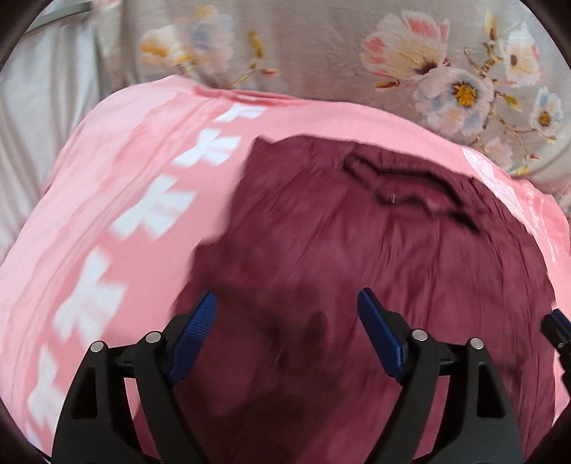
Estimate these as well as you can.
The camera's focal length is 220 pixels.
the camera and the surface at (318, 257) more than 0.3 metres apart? nope
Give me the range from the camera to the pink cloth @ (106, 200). 0.253 metres
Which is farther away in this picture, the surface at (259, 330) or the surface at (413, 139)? the surface at (413, 139)
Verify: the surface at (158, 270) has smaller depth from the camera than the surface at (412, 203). yep
